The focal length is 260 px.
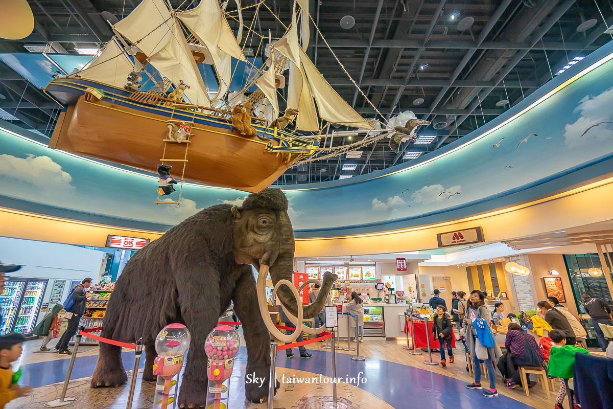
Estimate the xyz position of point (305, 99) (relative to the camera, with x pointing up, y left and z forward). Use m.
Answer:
(1.98, 0.01, 4.97)

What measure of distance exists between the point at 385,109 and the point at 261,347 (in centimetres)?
855

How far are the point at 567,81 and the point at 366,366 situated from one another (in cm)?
745

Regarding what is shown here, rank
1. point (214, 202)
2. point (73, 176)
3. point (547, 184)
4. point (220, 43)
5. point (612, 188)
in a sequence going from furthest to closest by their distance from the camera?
point (214, 202) > point (73, 176) > point (547, 184) > point (612, 188) > point (220, 43)

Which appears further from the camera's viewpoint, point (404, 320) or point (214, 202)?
point (214, 202)

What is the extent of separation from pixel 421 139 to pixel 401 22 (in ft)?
16.6

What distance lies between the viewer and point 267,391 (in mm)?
2840

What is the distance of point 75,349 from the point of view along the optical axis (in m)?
3.11

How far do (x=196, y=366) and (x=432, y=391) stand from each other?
3.69 metres

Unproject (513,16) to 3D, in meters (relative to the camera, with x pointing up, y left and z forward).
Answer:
(4.49, -4.94, 6.29)

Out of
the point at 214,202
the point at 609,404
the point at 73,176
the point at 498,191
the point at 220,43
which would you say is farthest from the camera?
the point at 214,202

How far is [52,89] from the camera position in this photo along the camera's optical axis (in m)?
2.59

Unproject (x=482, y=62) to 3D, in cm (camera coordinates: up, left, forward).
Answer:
(401, -498, 746)

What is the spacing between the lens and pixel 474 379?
14.9 ft

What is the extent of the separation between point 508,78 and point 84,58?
11.7 meters

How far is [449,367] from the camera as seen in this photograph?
5.62 metres

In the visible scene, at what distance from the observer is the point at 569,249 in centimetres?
883

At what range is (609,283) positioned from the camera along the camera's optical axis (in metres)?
6.05

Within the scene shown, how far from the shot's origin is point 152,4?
4.10 metres

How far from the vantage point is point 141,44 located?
3703 millimetres

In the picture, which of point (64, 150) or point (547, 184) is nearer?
point (64, 150)

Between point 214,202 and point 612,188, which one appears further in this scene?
point 214,202

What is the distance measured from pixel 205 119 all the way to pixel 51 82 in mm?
1434
